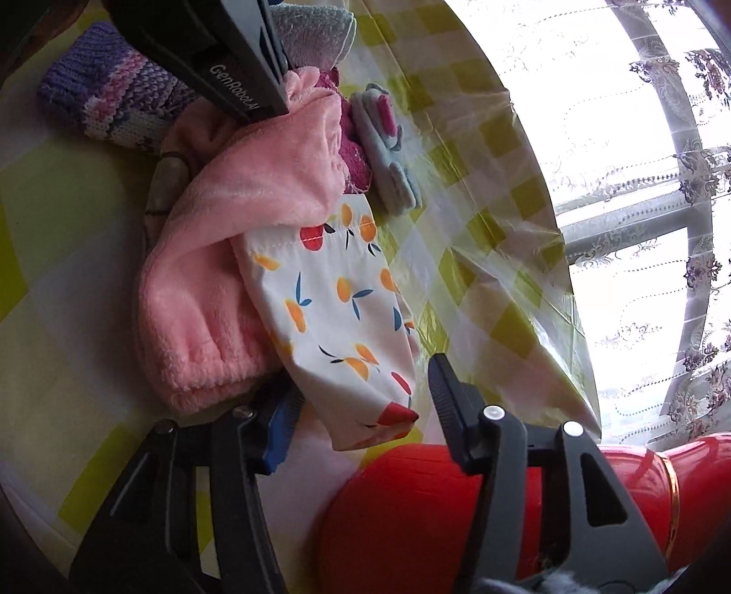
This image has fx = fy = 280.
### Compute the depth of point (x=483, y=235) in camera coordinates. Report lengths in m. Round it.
0.38 m.

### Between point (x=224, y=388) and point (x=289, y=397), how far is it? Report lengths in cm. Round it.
2 cm.

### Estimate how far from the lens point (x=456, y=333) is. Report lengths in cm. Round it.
29 cm.

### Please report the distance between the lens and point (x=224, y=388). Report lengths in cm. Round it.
8 cm.

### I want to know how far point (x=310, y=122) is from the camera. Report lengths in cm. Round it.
10 cm.

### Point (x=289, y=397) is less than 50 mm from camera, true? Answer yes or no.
No.

